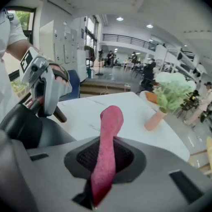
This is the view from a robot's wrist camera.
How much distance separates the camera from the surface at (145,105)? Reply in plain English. The photo places the surface at (145,105) at a depth of 0.45 meters.
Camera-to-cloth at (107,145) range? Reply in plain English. The cloth at (107,145) appears at a camera distance of 0.08 meters.
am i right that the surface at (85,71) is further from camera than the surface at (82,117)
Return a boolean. True
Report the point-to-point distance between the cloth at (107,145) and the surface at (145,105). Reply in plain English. A straight line from the cloth at (107,145) to the surface at (145,105) would be 0.49 meters long.
